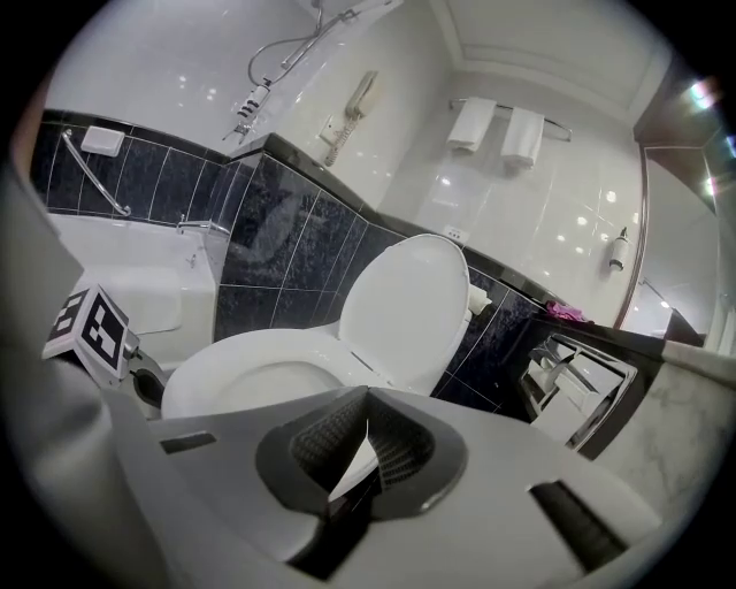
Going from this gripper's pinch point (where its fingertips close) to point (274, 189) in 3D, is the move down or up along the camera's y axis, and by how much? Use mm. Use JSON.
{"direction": "up", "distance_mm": 384}

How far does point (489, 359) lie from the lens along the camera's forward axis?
1.861 ft

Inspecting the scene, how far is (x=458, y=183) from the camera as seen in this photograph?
2.022ft

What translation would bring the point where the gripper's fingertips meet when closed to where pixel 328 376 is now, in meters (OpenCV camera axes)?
(-0.105, 0.152, 0.334)

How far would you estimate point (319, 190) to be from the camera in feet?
1.772

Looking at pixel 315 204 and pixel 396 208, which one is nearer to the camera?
pixel 315 204

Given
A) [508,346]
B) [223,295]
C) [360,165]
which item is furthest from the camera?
[360,165]

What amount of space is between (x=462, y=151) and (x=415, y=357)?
0.898 m

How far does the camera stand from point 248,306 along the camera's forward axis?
0.565m

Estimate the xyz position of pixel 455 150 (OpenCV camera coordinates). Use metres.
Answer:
(0.398, -0.697, 0.606)

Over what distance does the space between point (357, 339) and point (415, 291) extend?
0.232 meters

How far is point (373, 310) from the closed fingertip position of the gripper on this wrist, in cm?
43.3

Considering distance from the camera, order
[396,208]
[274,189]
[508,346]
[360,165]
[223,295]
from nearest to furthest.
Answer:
[274,189], [223,295], [508,346], [360,165], [396,208]

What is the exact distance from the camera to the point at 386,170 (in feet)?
2.347

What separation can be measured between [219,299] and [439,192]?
0.944 metres

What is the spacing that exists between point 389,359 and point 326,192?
2.001 ft

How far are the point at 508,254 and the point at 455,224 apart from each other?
0.237 metres

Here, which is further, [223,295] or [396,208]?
[396,208]

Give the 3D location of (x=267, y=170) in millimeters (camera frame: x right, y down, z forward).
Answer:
(-288, -366, 381)

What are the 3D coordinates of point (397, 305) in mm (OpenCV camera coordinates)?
(82, 15, 515)

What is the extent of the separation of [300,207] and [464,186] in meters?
0.658

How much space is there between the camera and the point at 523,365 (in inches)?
15.39

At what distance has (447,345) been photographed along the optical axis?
0.429m

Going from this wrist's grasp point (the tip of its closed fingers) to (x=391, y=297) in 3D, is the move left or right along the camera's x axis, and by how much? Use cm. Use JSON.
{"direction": "right", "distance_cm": 7.4}

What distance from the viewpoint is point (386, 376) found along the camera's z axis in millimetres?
466

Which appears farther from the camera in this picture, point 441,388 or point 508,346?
point 441,388

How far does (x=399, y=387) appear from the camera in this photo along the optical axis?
44.9 centimetres
